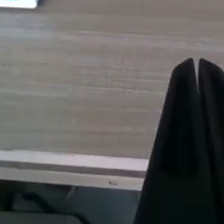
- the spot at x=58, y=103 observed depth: 33.6 cm
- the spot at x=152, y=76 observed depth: 33.7 cm
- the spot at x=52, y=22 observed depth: 38.2 cm
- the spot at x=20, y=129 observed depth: 32.9 cm
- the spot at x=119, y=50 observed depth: 35.6 cm
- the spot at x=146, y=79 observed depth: 33.7 cm
